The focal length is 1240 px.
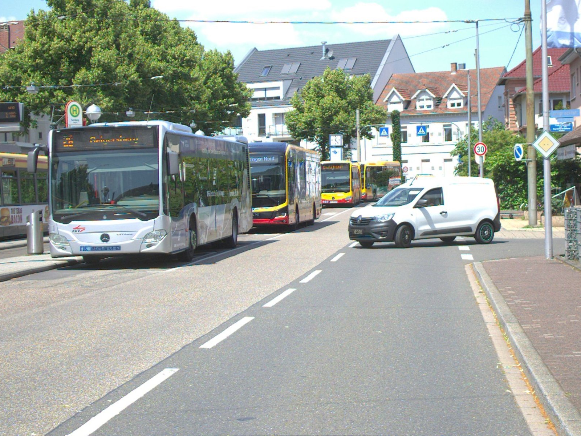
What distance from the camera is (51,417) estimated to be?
8306 millimetres

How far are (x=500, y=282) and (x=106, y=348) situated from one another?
9.06 metres

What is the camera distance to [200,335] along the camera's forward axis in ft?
42.5

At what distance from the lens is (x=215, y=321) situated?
14.3 m

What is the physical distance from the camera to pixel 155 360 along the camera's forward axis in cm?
1116

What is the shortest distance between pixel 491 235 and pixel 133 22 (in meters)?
41.6

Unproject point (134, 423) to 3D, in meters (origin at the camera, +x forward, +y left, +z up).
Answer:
(8.08, 1.01, -1.32)

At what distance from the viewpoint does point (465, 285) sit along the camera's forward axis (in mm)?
20051

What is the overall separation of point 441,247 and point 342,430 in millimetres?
23387

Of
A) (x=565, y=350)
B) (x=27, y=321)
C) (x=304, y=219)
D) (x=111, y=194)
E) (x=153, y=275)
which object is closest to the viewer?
(x=565, y=350)

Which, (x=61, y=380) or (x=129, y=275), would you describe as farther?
(x=129, y=275)

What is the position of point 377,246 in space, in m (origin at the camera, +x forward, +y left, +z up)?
(31.99, -2.23, -0.73)

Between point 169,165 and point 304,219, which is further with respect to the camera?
point 304,219

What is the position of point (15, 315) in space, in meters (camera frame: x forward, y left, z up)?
(15.58, 3.44, -1.21)

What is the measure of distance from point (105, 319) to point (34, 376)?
451 cm

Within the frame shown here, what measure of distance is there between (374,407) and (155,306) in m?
8.00

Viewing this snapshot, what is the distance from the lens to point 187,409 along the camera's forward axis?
8.69 meters

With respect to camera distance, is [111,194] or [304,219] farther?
[304,219]

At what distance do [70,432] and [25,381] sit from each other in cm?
220

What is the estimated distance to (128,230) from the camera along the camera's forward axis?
25120 mm

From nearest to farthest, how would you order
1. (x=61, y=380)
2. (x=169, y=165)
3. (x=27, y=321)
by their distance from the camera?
1. (x=61, y=380)
2. (x=27, y=321)
3. (x=169, y=165)

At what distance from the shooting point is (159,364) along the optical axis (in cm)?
1082

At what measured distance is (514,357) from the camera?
11.6m
